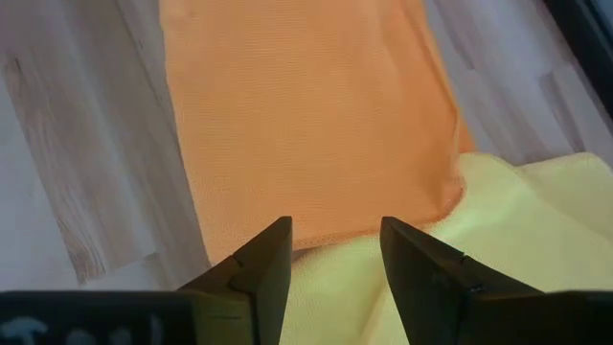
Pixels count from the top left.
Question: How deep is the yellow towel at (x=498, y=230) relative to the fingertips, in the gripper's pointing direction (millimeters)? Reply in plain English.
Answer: Only counting the approach direction, the yellow towel at (x=498, y=230) is forward of the fingertip plane by 88 mm.

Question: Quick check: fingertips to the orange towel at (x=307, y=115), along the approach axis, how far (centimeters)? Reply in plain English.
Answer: To be level with the orange towel at (x=307, y=115), the gripper must still advance 11.8 cm.

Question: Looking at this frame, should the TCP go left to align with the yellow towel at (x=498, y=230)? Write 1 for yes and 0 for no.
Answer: 0

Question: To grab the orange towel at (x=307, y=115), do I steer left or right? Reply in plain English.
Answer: To center on the orange towel at (x=307, y=115), the arm must translate left.

